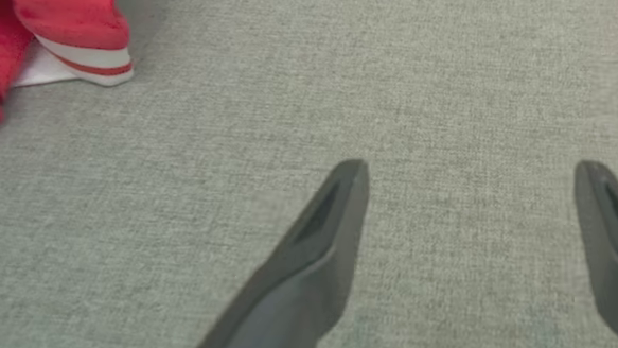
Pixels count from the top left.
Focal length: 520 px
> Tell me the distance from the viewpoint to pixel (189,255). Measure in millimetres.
about 163 mm
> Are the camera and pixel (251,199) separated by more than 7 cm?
yes
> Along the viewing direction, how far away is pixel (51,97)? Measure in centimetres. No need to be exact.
about 22 cm
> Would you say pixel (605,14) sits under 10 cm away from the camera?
no
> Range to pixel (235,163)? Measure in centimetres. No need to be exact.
about 18 cm
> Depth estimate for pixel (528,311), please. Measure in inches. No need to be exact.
about 5 in
